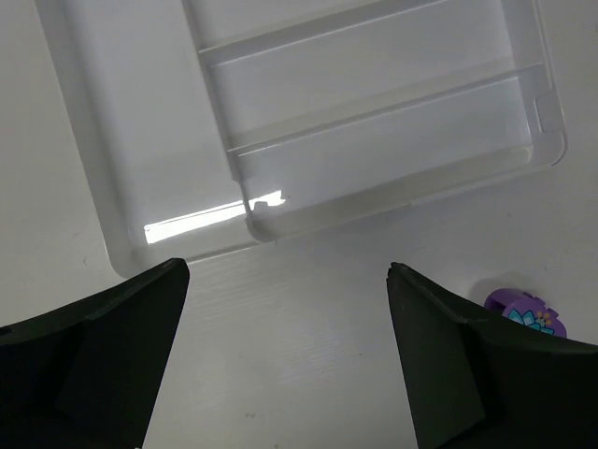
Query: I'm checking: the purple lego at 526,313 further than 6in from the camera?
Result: yes
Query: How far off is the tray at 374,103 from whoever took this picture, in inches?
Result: Roughly 12.6in from the viewpoint.
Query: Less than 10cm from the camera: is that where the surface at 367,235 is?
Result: no
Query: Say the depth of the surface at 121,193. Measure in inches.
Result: 12.8in from the camera.
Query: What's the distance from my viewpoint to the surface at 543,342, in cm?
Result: I'd say 6.9cm.
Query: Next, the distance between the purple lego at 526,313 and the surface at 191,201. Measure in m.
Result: roughly 0.307m
